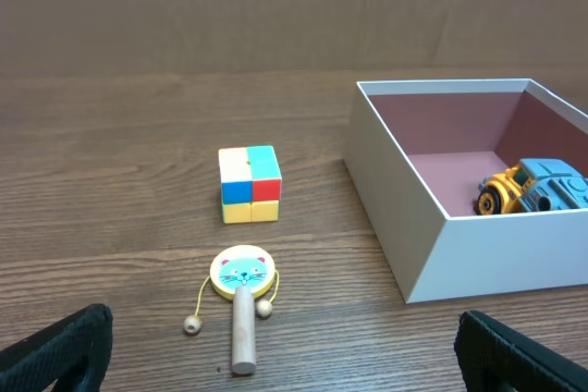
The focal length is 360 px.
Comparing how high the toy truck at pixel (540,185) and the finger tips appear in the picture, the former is higher.
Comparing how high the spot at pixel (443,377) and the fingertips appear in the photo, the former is lower.
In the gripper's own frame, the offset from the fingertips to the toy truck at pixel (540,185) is 20 centimetres right, 4 centimetres down and 18 centimetres forward.
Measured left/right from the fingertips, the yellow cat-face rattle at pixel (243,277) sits 3 centimetres left.
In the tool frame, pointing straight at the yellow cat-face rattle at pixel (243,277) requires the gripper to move down.
